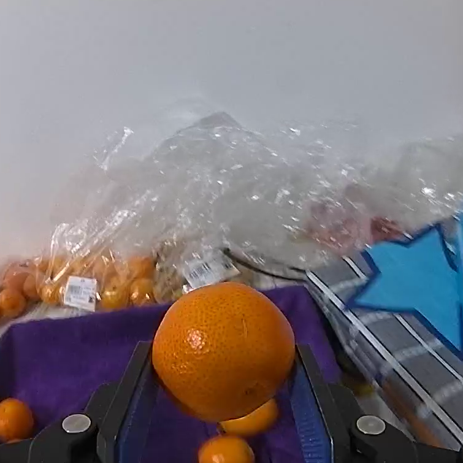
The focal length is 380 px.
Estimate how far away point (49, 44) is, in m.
0.382
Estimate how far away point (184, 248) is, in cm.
42.4
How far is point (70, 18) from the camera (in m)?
0.368
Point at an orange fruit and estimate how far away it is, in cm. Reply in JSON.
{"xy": [224, 344], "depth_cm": 9.7}
